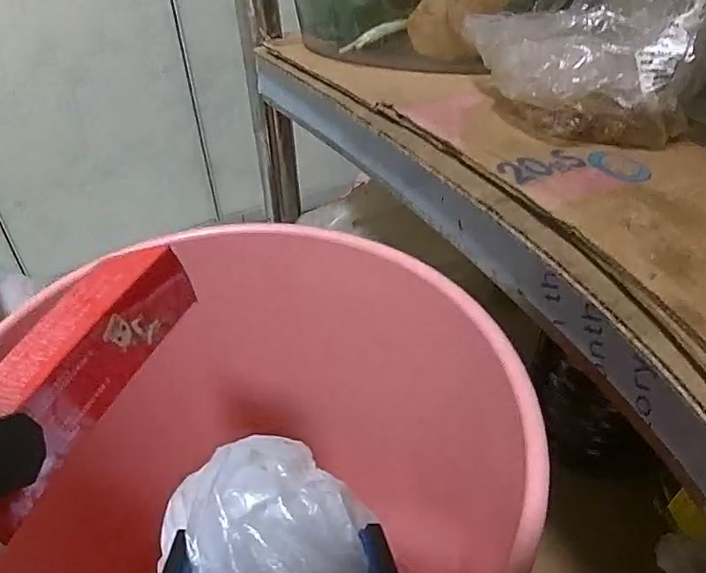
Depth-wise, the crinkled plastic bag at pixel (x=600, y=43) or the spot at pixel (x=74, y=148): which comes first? crinkled plastic bag at pixel (x=600, y=43)
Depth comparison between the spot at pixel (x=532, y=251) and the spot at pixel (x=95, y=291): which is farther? spot at pixel (x=532, y=251)
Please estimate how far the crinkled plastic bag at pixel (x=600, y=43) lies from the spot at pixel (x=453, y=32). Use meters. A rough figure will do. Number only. 0.14
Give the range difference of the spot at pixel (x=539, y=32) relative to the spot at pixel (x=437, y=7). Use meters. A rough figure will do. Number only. -0.09
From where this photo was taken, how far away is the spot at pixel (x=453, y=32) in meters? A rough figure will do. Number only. 0.33
